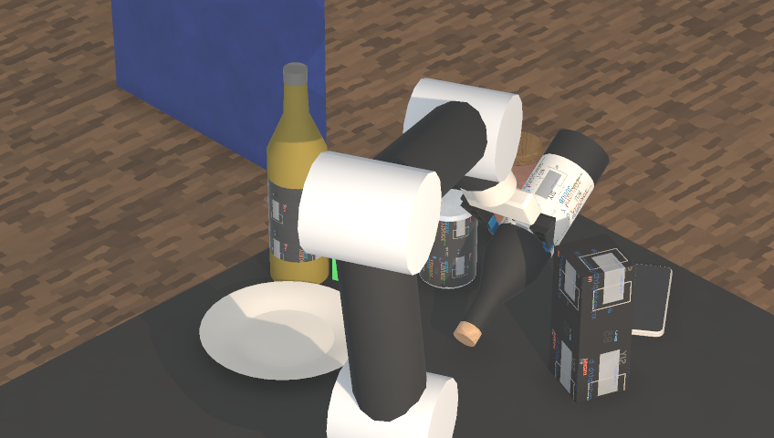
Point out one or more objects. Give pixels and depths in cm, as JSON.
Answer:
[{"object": "can", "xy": [453, 246], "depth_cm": 311.9}]

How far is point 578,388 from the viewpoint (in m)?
2.94

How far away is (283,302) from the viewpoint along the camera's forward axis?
3.12m

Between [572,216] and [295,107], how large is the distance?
1.217ft

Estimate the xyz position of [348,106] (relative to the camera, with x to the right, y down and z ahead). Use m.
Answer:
(-0.080, -0.234, 5.120)

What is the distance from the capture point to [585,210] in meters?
4.78

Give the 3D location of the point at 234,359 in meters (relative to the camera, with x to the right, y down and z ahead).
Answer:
(-0.186, 0.172, 3.007)

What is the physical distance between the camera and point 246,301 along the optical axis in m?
3.11

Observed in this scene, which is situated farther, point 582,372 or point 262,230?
point 262,230

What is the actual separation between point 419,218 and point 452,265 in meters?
0.72

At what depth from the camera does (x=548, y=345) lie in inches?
120.25

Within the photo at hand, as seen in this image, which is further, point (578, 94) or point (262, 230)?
point (578, 94)

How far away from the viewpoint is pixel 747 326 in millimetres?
3090

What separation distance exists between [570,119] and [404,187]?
2704mm

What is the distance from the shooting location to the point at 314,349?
304.0 centimetres

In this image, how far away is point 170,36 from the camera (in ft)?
16.29

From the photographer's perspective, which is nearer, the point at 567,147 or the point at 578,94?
the point at 567,147

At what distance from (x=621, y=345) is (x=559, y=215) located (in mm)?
205
